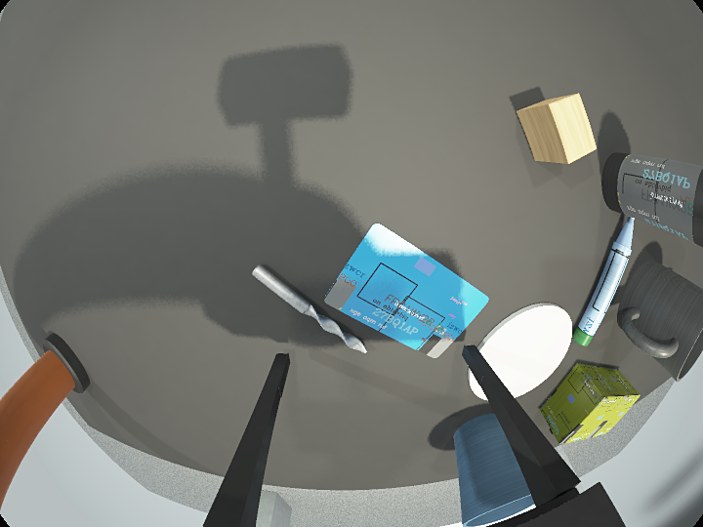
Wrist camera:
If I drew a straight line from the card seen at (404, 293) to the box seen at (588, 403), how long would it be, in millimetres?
200 millimetres.
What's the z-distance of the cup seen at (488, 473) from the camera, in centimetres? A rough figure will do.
14 centimetres.
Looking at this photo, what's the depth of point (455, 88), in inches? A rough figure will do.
4 inches.
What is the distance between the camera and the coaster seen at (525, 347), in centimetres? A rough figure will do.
16 centimetres.
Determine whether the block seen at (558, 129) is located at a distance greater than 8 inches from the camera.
No.
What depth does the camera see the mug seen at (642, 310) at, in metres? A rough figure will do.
0.12 metres.
